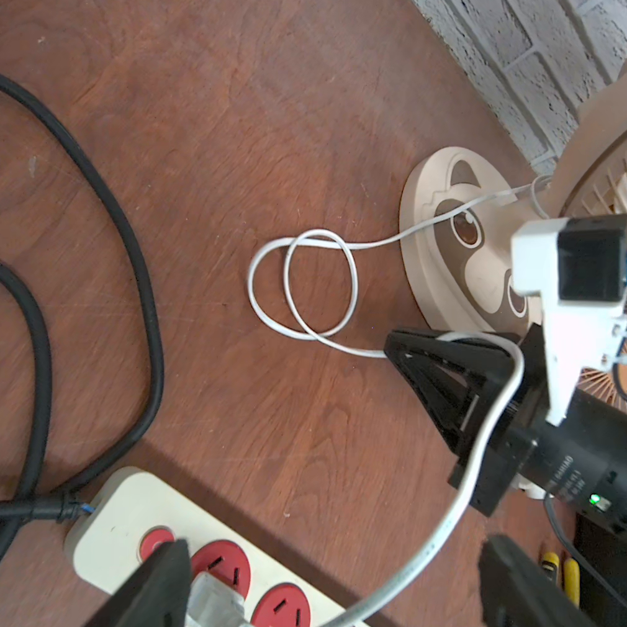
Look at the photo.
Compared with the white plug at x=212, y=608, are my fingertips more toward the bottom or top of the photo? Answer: The fingertips are nearer the top of the photo than the white plug at x=212, y=608.
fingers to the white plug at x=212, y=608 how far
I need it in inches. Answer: About 5 in straight-line.
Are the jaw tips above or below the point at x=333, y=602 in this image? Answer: The jaw tips appear above the point at x=333, y=602 in the image.
